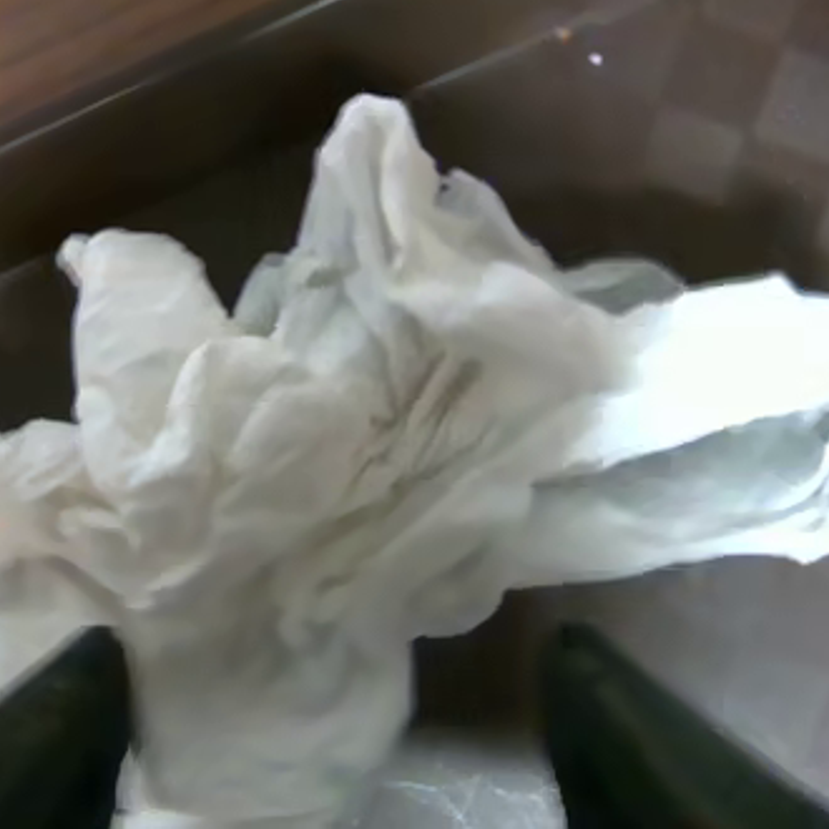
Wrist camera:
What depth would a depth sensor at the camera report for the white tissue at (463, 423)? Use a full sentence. The distance from the camera to the white tissue at (463, 423) is 3.4 inches.
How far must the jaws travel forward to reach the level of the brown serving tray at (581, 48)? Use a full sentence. The along-axis distance from the fingertips to the brown serving tray at (581, 48) works out to 2.0 inches.
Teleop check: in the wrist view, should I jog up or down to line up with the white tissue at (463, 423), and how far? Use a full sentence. Measured in the wrist cam image, the white tissue at (463, 423)'s vertical distance from the end effector's aim line is 1.2 inches up.
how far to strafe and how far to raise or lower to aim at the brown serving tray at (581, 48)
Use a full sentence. Relative to where the gripper currently aims, the brown serving tray at (581, 48) lies 1.4 inches right and 2.5 inches up.
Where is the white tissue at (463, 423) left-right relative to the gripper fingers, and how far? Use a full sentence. Measured sideways from the fingers, the position of the white tissue at (463, 423) is 0.6 inches right.
